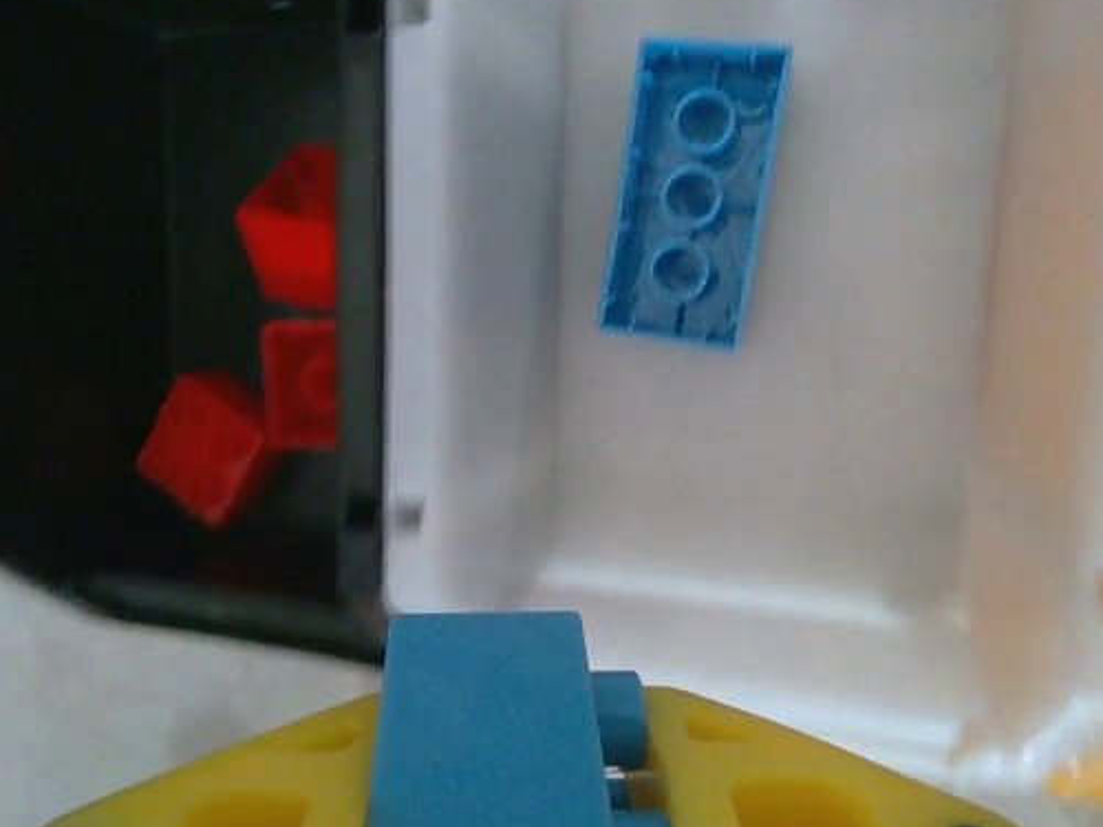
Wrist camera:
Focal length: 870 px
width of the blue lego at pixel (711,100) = 32 millimeters
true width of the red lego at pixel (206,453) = 36 millimeters
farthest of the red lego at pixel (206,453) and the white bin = the red lego
